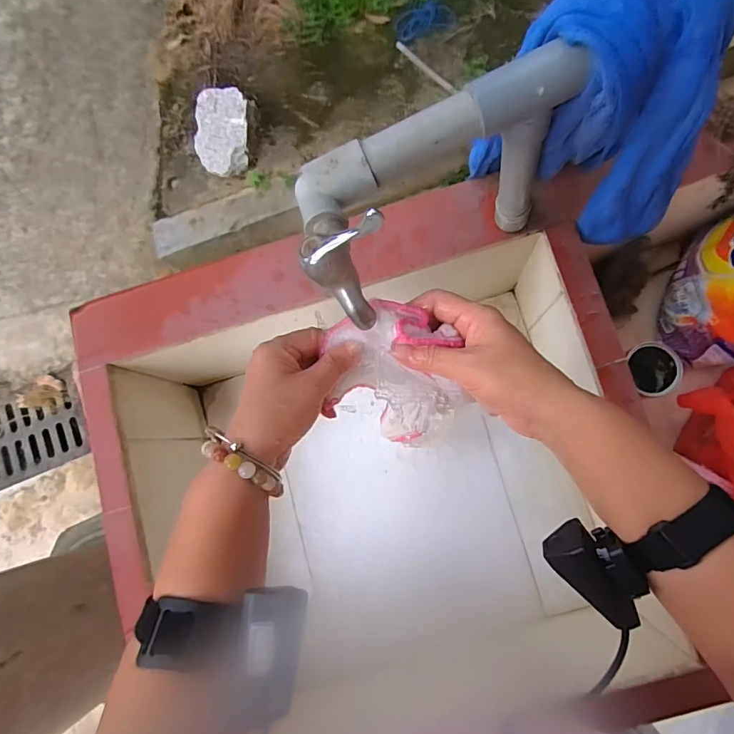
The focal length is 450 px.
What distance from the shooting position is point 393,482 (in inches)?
24.71

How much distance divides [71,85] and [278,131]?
2.147 feet

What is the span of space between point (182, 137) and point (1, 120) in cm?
55.1

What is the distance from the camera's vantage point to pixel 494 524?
2.016ft

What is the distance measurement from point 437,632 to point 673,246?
632 mm

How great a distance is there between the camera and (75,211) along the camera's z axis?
4.896ft

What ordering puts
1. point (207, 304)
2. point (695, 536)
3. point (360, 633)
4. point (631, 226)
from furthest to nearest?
1. point (360, 633)
2. point (207, 304)
3. point (631, 226)
4. point (695, 536)

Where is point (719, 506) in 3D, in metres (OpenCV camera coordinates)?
(0.199, 0.079, 0.231)

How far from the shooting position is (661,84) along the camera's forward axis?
0.977 ft

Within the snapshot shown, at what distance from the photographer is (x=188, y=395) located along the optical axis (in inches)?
25.73

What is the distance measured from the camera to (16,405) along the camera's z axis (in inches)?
60.60

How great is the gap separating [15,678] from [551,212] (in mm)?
911

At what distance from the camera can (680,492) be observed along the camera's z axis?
0.241 meters

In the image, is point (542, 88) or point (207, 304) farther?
point (207, 304)

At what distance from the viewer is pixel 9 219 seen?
1.576 metres

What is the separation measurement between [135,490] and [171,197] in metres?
1.204

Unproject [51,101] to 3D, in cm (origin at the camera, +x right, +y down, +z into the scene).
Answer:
(-97.7, -82.6, 153.3)

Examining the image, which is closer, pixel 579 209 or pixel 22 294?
pixel 579 209

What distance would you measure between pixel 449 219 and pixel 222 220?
3.723 ft

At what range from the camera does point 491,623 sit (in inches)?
23.17

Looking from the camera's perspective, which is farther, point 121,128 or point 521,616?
point 121,128

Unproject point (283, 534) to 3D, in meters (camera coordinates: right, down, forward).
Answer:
(-0.114, 0.237, 0.627)

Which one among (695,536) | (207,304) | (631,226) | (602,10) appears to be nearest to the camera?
(695,536)
